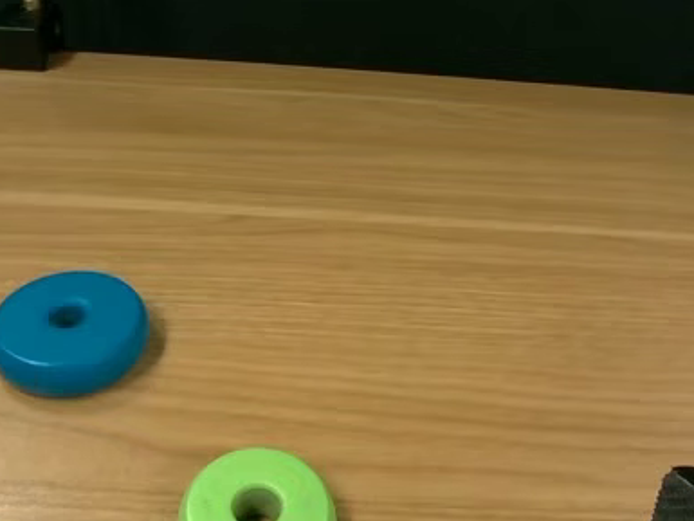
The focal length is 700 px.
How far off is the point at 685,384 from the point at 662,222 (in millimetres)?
149

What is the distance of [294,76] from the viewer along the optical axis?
58.3 cm

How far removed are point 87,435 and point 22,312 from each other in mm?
65

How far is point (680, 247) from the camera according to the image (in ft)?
1.407

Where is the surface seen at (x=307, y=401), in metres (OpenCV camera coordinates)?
(-0.017, 0.060, 0.301)

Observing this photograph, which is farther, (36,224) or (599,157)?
(599,157)

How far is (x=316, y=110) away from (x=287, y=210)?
5.62 inches

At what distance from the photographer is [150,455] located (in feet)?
0.891

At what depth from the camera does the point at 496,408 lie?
12.20 inches

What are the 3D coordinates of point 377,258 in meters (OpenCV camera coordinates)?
(0.017, -0.001, 0.389)

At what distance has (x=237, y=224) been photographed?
404mm

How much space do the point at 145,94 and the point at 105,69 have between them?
61mm

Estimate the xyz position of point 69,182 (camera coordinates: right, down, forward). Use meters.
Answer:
(-0.171, -0.048, 0.421)

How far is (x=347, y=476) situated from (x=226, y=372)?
0.242 feet

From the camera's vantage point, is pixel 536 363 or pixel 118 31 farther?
pixel 118 31

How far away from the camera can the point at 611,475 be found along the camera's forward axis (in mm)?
288

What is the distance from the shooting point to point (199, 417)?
28.9cm

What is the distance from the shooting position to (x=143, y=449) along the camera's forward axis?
0.894 ft

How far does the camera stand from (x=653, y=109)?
600mm

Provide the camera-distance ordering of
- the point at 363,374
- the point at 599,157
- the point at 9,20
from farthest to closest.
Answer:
the point at 9,20
the point at 599,157
the point at 363,374

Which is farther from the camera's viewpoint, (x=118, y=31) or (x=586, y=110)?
(x=118, y=31)

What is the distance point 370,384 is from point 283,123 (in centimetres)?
25.9

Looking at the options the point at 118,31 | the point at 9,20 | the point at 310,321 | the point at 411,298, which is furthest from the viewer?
the point at 118,31
